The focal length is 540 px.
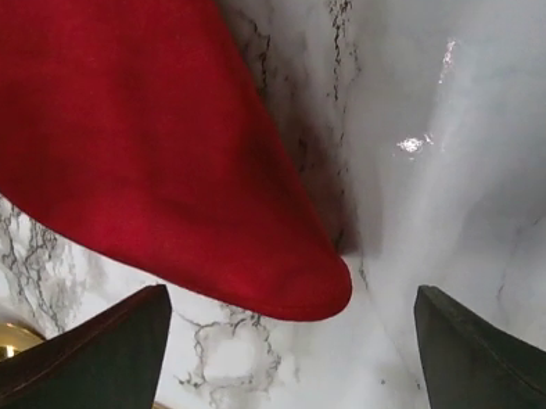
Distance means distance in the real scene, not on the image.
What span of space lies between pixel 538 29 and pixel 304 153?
75 mm

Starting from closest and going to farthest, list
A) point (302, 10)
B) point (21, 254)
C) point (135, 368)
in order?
point (135, 368), point (302, 10), point (21, 254)

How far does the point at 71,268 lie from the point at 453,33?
21.6cm

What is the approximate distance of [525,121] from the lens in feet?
0.440

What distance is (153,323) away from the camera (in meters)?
0.139

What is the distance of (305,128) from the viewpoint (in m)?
0.168

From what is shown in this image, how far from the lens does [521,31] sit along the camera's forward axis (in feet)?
0.409

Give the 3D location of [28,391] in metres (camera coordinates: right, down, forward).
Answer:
(-0.036, 0.027, 0.080)

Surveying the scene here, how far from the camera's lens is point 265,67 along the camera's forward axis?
0.164 metres

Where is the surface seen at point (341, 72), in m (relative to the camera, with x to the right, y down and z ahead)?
(0.019, -0.037, 0.152)

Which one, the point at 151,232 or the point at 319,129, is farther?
the point at 151,232

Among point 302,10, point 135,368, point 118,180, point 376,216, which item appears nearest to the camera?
point 135,368

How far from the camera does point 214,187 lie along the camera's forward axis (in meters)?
0.178

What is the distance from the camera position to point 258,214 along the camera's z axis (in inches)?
6.90

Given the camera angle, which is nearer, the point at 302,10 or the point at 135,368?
the point at 135,368

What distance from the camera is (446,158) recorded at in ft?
0.491

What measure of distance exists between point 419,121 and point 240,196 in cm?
6.1

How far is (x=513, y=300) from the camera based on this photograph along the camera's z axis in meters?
0.162

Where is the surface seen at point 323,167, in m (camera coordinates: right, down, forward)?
(0.016, -0.012, 0.172)

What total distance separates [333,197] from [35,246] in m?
0.177

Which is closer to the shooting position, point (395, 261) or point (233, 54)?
point (233, 54)

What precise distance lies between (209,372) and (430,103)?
179 millimetres

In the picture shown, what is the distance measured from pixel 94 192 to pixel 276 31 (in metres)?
0.090
